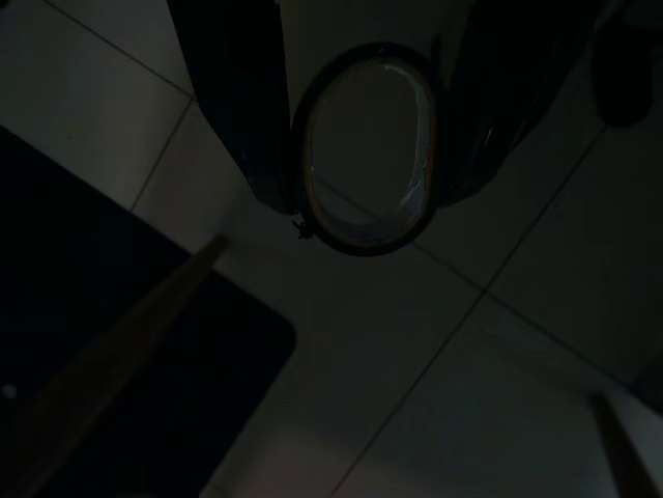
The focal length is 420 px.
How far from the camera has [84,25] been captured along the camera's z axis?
2.533 feet

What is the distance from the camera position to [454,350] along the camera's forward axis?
732 millimetres

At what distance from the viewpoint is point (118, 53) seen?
0.77 metres

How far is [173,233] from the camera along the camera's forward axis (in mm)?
719

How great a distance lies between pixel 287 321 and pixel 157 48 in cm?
55.5

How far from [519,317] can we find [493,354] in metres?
0.08

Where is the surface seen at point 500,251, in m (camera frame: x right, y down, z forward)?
(0.308, 0.012, 0.766)

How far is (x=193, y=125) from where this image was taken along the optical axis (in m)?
0.76

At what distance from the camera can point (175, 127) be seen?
75.5cm

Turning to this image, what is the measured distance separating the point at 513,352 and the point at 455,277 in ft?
0.55

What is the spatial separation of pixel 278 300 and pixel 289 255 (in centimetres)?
7.9

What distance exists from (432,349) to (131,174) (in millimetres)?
606

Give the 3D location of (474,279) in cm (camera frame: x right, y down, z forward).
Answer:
(25.7, 6.2, 75.6)

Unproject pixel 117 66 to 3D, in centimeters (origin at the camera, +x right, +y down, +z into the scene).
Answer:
(-39.2, -32.6, 76.5)

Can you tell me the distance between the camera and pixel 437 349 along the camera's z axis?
0.73m

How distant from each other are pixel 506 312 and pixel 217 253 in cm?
51.5

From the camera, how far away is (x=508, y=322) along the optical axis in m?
0.75

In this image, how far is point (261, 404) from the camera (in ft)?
2.38
